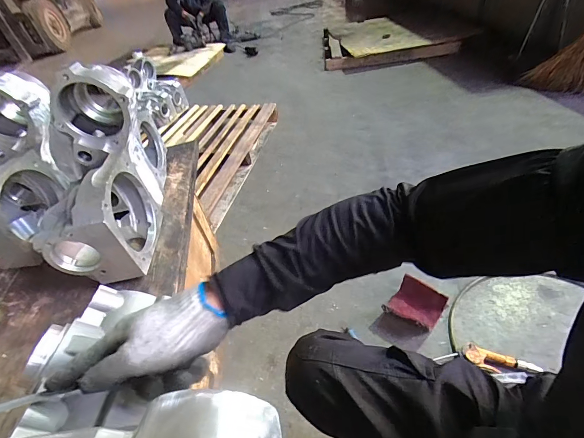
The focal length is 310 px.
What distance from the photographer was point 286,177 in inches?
67.45

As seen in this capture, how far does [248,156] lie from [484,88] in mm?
1941

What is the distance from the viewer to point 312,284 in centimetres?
31.3

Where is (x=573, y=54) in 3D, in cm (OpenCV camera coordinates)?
(164.7, -96.3, 183.9)

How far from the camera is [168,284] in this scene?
0.602 metres

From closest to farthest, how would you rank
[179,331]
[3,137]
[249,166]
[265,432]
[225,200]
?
[265,432], [179,331], [3,137], [225,200], [249,166]

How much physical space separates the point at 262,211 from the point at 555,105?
1.916m

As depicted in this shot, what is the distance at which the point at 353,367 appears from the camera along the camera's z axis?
0.471m

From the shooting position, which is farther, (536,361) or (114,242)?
(536,361)

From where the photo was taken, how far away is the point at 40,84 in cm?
68.5

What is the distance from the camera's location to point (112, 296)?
0.397m

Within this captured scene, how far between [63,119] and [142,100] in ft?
5.814

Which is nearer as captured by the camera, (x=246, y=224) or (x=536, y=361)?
(x=536, y=361)

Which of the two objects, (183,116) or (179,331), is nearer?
(179,331)

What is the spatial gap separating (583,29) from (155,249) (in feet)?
8.024

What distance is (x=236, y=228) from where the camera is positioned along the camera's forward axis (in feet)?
4.678

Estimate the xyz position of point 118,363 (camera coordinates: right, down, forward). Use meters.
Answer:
(-0.143, 0.119, 0.258)

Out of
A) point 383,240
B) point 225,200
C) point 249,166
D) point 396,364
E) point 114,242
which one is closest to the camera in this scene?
point 383,240

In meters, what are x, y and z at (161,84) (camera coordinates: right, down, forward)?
(-0.925, -0.959, 2.233)

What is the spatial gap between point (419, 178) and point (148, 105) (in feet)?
5.852

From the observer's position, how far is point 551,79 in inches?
76.55

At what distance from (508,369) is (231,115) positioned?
6.986 ft

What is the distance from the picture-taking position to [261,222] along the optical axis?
4.809 ft
